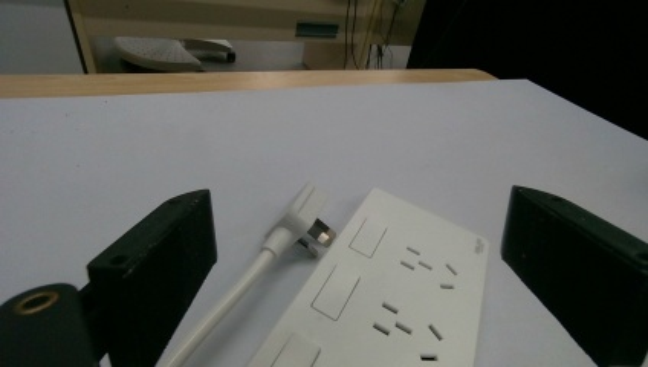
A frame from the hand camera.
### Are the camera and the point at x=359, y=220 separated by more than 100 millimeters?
Yes

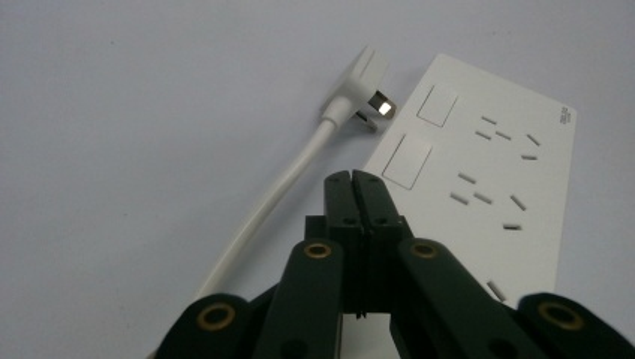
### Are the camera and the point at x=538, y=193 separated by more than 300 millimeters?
No

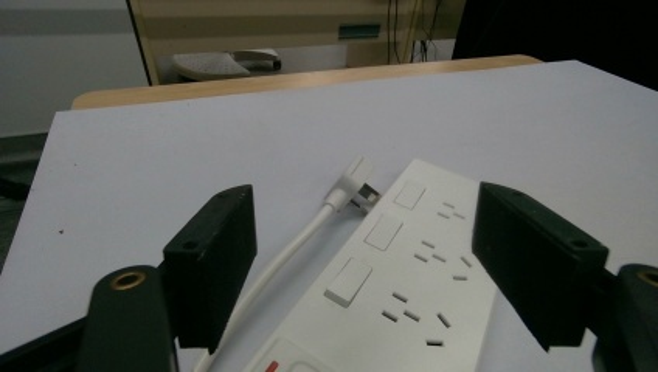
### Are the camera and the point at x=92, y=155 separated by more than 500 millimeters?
No

